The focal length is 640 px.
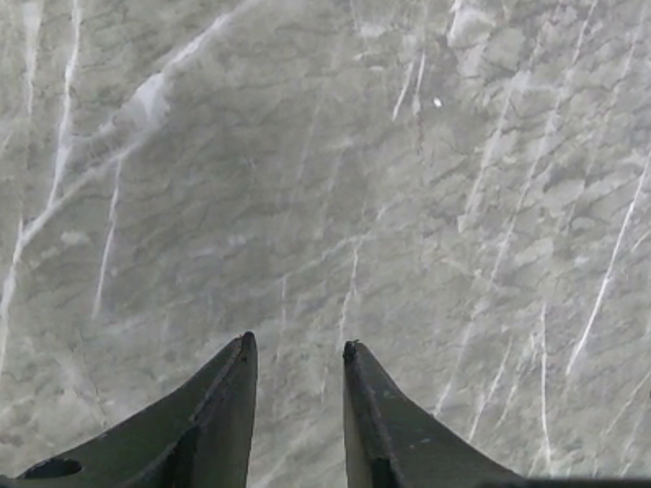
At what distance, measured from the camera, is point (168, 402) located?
0.102 metres

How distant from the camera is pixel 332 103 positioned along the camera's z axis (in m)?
0.257

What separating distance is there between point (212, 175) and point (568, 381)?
23.4cm

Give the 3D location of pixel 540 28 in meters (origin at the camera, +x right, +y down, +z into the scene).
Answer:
(0.097, -0.097, 0.293)

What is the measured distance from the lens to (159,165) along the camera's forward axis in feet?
0.766

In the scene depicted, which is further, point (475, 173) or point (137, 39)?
point (475, 173)

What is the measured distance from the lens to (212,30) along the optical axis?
232mm

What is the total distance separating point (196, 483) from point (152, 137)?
0.171 metres

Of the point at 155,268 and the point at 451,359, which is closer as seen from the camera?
the point at 155,268

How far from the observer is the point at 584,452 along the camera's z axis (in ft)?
1.228

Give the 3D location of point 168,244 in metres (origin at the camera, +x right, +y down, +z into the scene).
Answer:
(-0.059, 0.000, 0.241)

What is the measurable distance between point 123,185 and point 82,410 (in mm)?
88

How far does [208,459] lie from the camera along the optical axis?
89 mm

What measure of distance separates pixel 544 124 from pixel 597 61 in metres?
0.042

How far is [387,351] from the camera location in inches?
11.63

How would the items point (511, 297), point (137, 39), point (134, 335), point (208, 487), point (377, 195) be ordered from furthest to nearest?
point (511, 297) → point (377, 195) → point (134, 335) → point (137, 39) → point (208, 487)

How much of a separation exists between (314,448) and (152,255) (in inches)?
4.67

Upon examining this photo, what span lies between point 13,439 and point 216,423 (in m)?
0.174

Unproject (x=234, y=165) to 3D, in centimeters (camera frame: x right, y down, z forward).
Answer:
(-3.5, -3.0, 24.6)

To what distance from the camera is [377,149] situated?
0.270 m

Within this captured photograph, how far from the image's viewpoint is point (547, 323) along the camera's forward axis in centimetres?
33.6

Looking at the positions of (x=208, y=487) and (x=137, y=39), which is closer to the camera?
(x=208, y=487)

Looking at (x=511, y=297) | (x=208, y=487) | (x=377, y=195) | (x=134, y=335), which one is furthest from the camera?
(x=511, y=297)
